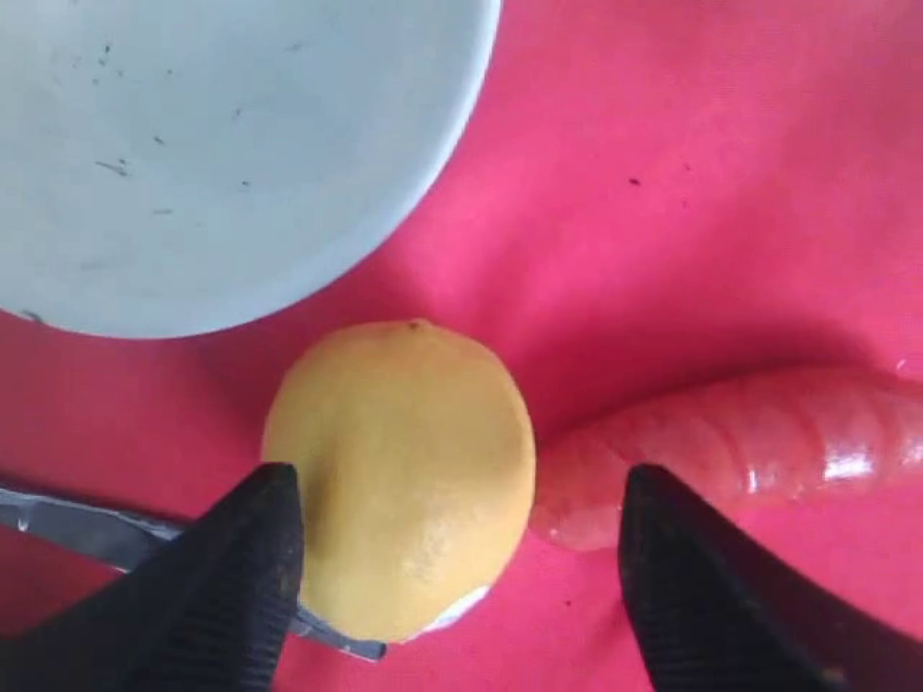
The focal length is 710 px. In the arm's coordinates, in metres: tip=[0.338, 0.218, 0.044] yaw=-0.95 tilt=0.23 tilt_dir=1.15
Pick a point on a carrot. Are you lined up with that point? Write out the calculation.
Carrot: at (736, 449)
Going straight down, the gripper lands at: (470, 502)
Gap right in the image: about 0.053 m
Gap up in the image: about 0.003 m
Image right, in the arm's axes = (cos(yaw), sin(yaw)) = (cos(-0.95), sin(-0.95)) = (0.582, -0.813)
Image up, in the arm's axes = (-sin(yaw), cos(yaw)) = (0.813, 0.582)
Move = gap right * image right + gap up * image up = 0.053 * (0.582, -0.813) + 0.003 * (0.813, 0.582) = (0.033, -0.041) m
New position = tip + move = (0.338, 0.218) + (0.033, -0.041) = (0.371, 0.177) m
Distance to move = sqrt(0.033^2 + (-0.041)^2) = 0.053 m
Lined up (within 0.02 m)? 0.053 >= 0.02, so no
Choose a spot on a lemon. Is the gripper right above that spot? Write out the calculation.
Lemon: at (397, 477)
Going straight down, the gripper lands at: (470, 502)
Gap right in the image: about -0.012 m
Gap up in the image: about 0.005 m
Image right, in the arm's axes = (cos(yaw), sin(yaw)) = (cos(-0.95), sin(-0.95)) = (0.582, -0.813)
Image up, in the arm's axes = (-sin(yaw), cos(yaw)) = (0.813, 0.582)
Move = gap right * image right + gap up * image up = -0.012 * (0.582, -0.813) + 0.005 * (0.813, 0.582) = (-0.003, 0.013) m
New position = tip + move = (0.338, 0.218) + (-0.003, 0.013) = (0.335, 0.231) m
Distance to move = sqrt((-0.003)^2 + 0.013^2) = 0.013 m
Lined up (within 0.02 m)? 0.013 < 0.02, so yes
